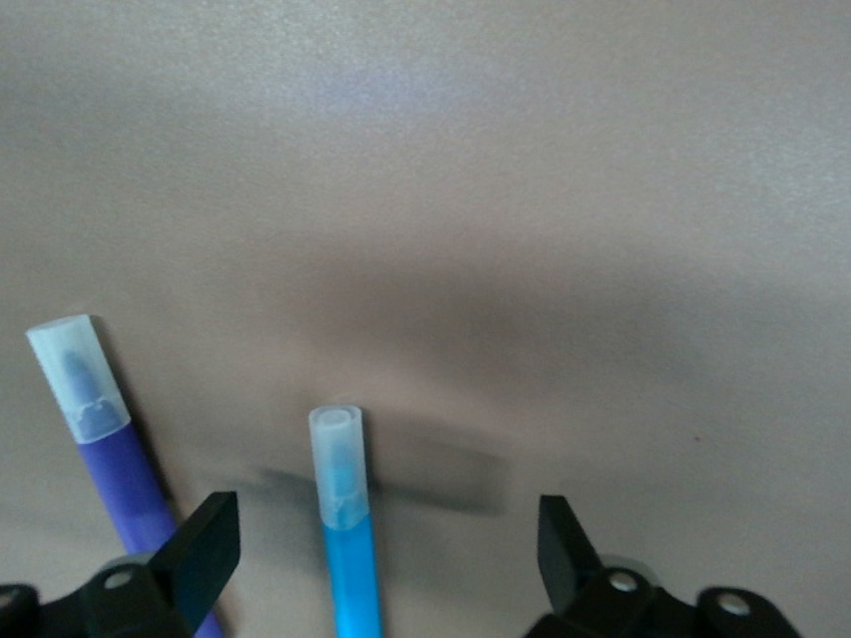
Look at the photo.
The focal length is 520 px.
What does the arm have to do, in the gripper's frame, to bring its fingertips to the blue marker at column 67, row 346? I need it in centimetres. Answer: left: 9.3 cm; up: 5.4 cm; back: 1.1 cm
